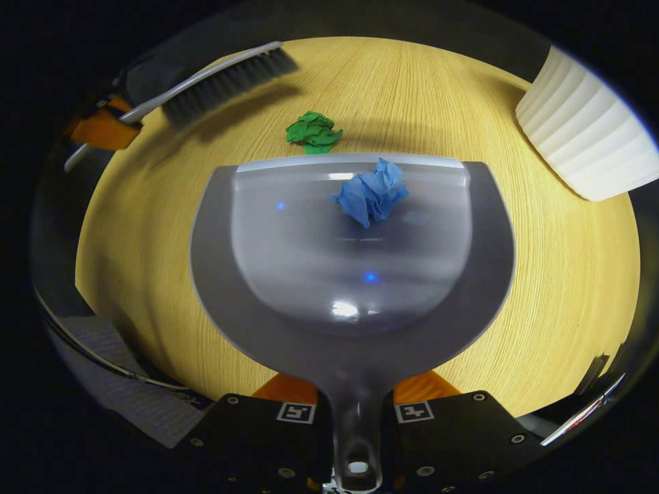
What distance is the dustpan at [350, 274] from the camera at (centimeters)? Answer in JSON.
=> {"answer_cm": 16.4}
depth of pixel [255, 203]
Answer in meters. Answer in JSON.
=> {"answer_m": 0.180}
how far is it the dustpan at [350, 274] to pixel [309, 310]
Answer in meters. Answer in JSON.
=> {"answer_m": 0.042}
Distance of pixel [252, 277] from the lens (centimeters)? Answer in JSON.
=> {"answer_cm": 16.6}
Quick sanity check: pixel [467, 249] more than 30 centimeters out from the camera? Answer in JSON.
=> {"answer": false}
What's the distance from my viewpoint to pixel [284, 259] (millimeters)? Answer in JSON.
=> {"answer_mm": 170}
